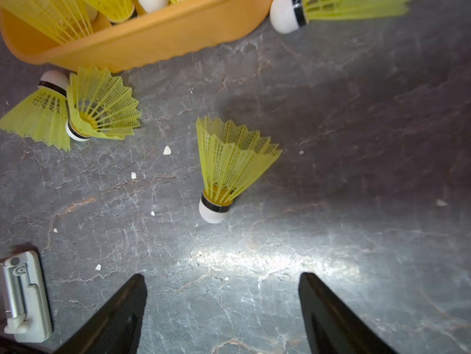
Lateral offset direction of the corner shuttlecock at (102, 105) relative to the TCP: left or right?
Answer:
left
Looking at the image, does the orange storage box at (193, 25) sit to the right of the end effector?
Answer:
no
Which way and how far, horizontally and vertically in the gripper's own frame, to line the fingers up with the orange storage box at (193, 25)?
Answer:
2.1 centimeters to the left and 11.2 centimeters up
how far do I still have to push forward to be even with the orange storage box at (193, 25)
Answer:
approx. 10.2 centimeters
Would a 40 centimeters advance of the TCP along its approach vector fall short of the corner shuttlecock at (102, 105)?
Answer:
no
